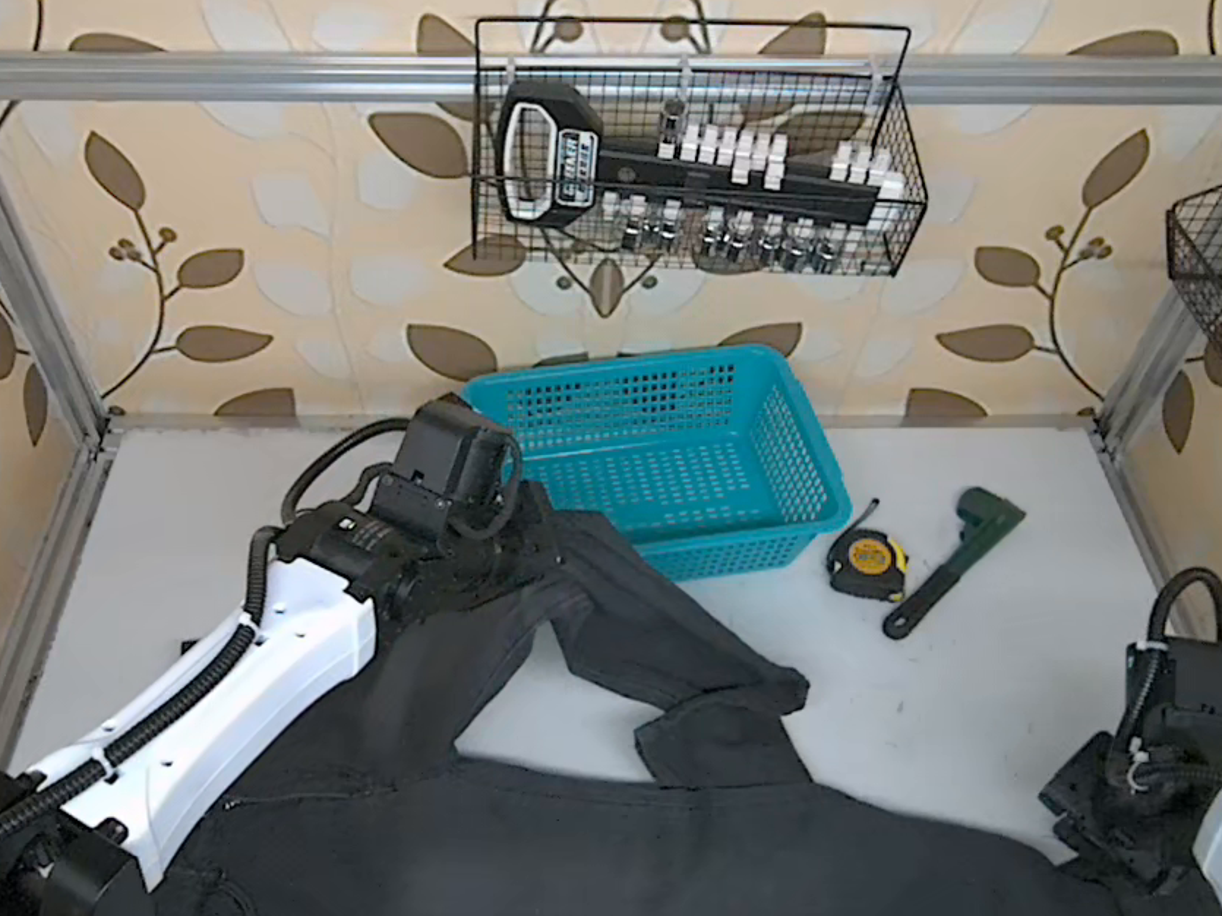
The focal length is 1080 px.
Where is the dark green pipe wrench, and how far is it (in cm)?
(984, 514), 112.8 cm
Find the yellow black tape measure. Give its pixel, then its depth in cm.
(867, 562), 107.2 cm
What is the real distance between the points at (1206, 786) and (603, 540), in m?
0.425
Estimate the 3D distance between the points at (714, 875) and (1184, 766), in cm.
38.4
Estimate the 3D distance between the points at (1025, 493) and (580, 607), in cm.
61.5
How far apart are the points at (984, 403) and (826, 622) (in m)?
0.384
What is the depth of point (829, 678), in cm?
108.1
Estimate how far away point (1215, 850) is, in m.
0.578
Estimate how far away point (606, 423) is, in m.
1.182
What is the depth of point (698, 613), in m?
0.862
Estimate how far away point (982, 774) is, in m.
0.959
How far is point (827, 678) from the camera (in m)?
1.082
